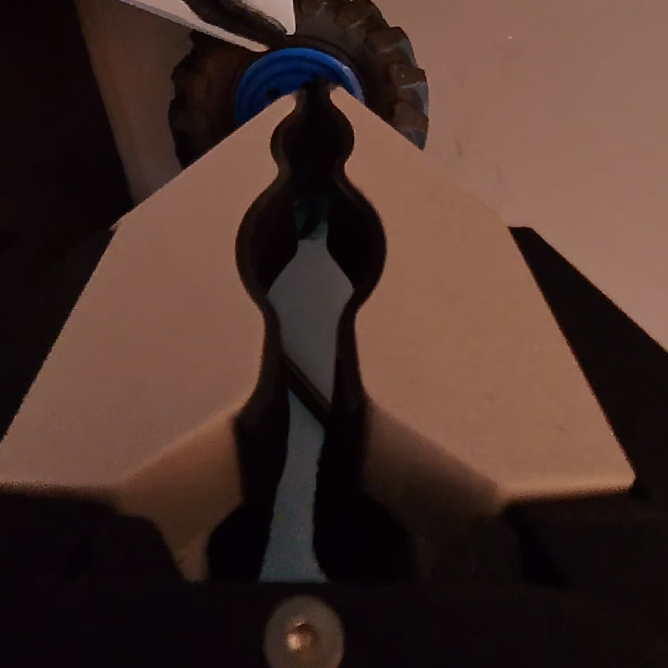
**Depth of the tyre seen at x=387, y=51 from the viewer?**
0.133 m

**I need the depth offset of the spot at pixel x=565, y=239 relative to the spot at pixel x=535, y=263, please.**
0.070 m

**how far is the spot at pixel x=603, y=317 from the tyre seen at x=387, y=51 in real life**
0.077 m

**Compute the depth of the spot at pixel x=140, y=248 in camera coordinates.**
0.090 m

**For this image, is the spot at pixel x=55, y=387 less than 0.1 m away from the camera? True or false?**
True

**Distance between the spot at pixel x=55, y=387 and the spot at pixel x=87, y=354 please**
0.005 m

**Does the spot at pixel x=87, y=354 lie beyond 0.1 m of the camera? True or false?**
False

